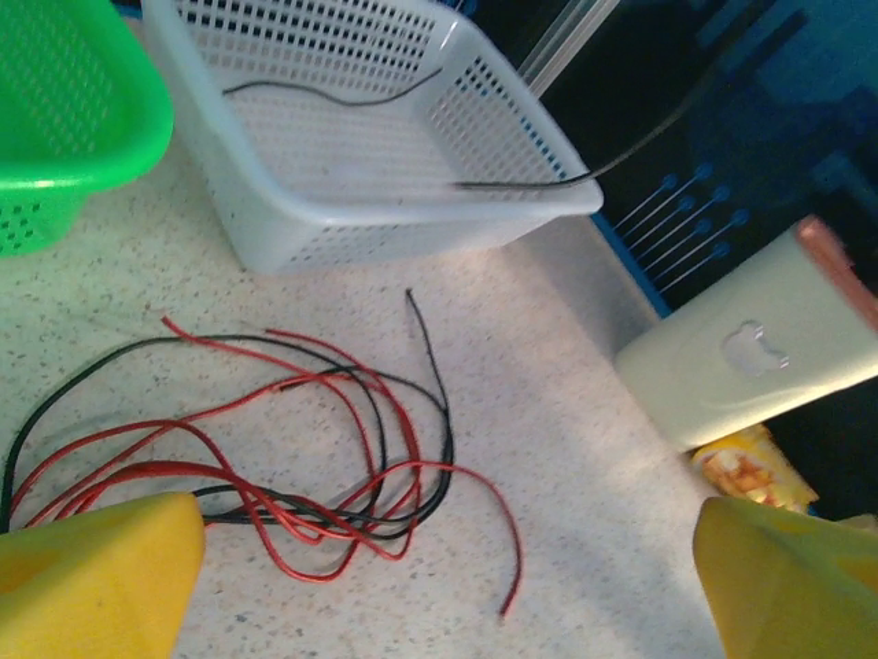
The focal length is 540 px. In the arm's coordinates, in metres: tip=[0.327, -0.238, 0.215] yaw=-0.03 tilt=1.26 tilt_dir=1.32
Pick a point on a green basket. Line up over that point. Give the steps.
Green basket: at (87, 113)
Going straight down, the gripper lands: below the picture
Gap right in the picture ≈ -0.136 m
Gap up in the picture ≈ 0.230 m
Picture right, in the arm's axes = (cos(yaw), sin(yaw)) = (cos(-0.03), sin(-0.03)) = (1.000, -0.030)
Picture up, in the arm's axes = (-sin(yaw), cos(yaw)) = (0.030, 1.000)
Move = gap right · picture right + gap up · picture up = -0.136 · (1.000, -0.030) + 0.230 · (0.030, 1.000) = (-0.129, 0.234) m
New position = tip + move = (0.327, -0.238) + (-0.129, 0.234) = (0.198, -0.004) m
Distance to move = √((-0.129)² + 0.234²) = 0.267 m
Lined up to begin with (within 0.02 m)? 0.267 ≥ 0.02, so no
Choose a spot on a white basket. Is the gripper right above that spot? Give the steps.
White basket: at (318, 181)
Going straight down, the gripper lands: below the picture
Gap right in the picture ≈ -0.002 m
Gap up in the picture ≈ 0.340 m
Picture right, in the arm's axes = (cos(yaw), sin(yaw)) = (cos(-0.03), sin(-0.03)) = (1.000, -0.030)
Picture up, in the arm's axes = (-sin(yaw), cos(yaw)) = (0.030, 1.000)
Move = gap right · picture right + gap up · picture up = -0.002 · (1.000, -0.030) + 0.340 · (0.030, 1.000) = (0.008, 0.340) m
New position = tip + move = (0.327, -0.238) + (0.008, 0.340) = (0.335, 0.102) m
Distance to move = √(0.008² + 0.340²) = 0.340 m
Lined up (within 0.02 m)? 0.340 ≥ 0.02, so no
